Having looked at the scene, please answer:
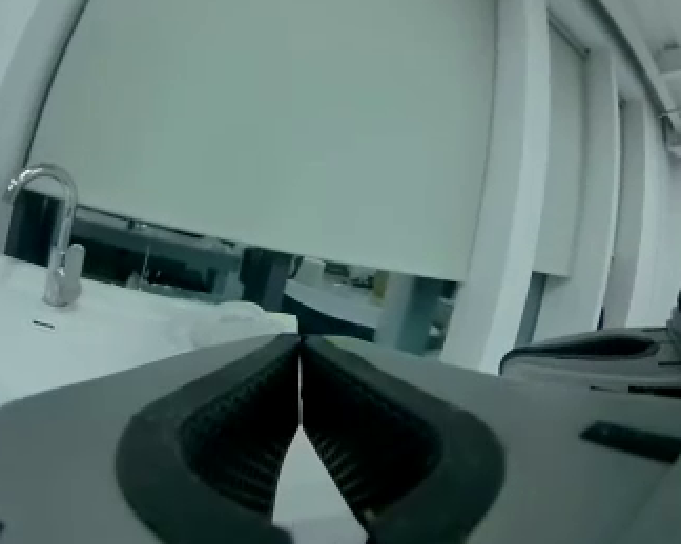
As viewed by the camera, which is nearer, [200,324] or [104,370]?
[104,370]

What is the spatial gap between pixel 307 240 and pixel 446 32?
101.2cm

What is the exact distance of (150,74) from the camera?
2.033 ft

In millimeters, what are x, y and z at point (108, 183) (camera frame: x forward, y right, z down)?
(657, -592, -195)

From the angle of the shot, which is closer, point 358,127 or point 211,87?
point 211,87

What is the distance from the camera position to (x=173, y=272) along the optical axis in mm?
1326

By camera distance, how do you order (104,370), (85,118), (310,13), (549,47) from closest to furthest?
1. (104,370)
2. (85,118)
3. (310,13)
4. (549,47)

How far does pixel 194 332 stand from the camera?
0.594 m

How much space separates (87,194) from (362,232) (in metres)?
0.818

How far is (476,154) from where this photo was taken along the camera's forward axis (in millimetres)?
1211

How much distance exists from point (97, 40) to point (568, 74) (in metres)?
2.418

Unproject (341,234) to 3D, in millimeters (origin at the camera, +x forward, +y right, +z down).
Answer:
(1000, 5, -117)

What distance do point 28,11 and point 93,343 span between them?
717mm

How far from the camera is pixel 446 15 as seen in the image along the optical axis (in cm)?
100.0

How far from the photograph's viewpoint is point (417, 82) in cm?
100.0

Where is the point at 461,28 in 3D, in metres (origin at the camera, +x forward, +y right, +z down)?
(1.049, 0.556, -0.985)

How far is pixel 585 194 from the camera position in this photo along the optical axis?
1.746 meters

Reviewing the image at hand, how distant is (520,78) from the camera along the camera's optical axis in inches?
43.69

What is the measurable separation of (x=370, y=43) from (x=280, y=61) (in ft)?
1.142

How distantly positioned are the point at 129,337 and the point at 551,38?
2.409 m

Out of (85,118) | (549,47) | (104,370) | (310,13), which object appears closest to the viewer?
(104,370)

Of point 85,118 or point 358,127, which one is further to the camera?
point 358,127

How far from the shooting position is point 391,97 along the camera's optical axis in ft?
3.171
